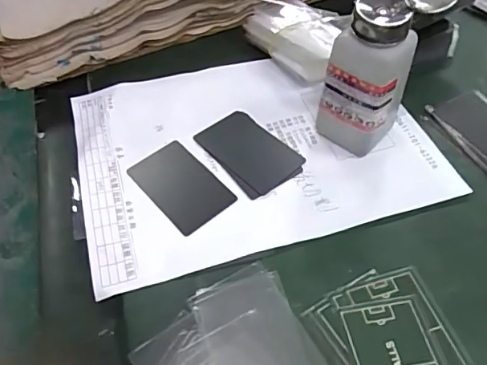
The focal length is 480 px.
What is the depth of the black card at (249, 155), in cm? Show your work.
Endpoints: (221, 119), (283, 183)
Real size: about 7.7 cm
Size in pixels = sqrt((283 - 221)^2 + (183 - 119)^2) = 89 px
Distance = focal length * real size / size in pixels = 480 * 7.7 / 89 = 41.5 cm
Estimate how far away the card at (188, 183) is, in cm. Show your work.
Endpoints: (151, 153), (211, 219)
Real size: about 7.3 cm
Size in pixels = sqrt((211 - 151)^2 + (219 - 153)^2) = 89 px
Distance = focal length * real size / size in pixels = 480 * 7.3 / 89 = 39.4 cm
